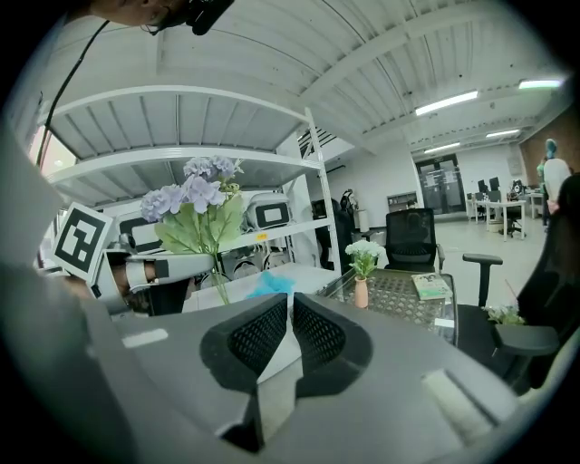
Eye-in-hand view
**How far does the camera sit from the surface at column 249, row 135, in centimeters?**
Somewhere near 102.1 centimeters.

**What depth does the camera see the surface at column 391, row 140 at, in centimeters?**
That's 300.1 centimeters.

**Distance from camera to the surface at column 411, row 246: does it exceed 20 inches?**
yes

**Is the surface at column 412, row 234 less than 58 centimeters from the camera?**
no

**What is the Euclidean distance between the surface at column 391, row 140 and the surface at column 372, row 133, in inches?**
About 39.9 inches.

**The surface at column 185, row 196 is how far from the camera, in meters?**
It's 0.146 meters away.

